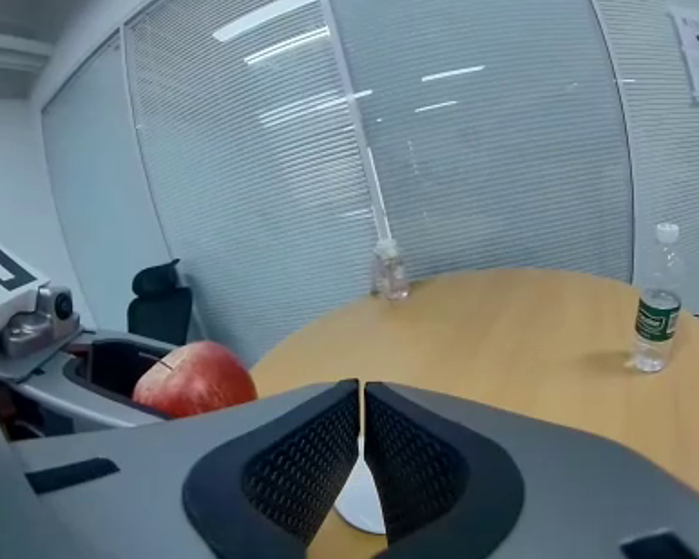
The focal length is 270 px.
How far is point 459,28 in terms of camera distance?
2.236 ft

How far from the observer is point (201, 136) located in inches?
38.90

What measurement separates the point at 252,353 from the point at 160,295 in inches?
20.43

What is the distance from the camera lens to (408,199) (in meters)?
0.94

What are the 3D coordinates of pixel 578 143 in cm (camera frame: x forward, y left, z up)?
(73.7, -84.2, 47.7)

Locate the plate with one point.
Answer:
[355,503]

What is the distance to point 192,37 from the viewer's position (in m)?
0.83

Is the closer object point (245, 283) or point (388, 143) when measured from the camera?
point (388, 143)

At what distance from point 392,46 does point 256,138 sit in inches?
24.34

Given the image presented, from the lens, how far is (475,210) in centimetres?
90.2

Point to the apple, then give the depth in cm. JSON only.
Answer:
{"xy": [194, 377], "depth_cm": 13.7}

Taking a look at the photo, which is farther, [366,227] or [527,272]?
[366,227]

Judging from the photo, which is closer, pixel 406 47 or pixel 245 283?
pixel 406 47

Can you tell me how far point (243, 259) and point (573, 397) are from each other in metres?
1.17

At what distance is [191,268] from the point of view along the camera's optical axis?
1.22 m

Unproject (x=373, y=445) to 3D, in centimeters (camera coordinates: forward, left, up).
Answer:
(10.0, -0.9, -6.5)

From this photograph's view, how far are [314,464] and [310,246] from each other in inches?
40.16

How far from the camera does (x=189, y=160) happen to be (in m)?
1.03

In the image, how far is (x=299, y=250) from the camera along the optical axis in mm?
1086
